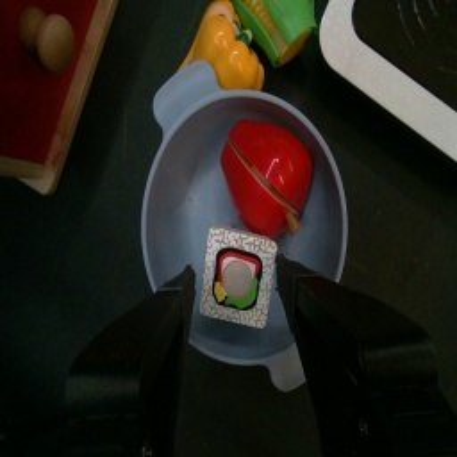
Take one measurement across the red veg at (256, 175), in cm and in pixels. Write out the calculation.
Real span ≈ 5.7 cm
Endpoints: (222, 164), (308, 192)
Span in the image = sqrt((308 - 222)^2 + (192 - 164)^2) = 90 px
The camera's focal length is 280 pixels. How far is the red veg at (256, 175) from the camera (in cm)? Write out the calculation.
Depth = focal length * real span / span in the image = 280 * 5.7 / 90 = 17.7 cm
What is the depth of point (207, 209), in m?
0.221
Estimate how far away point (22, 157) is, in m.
0.202
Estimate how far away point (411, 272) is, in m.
0.222
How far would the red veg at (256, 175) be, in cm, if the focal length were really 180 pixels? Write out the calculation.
Depth = focal length * real span / span in the image = 180 * 5.7 / 90 = 11.4 cm
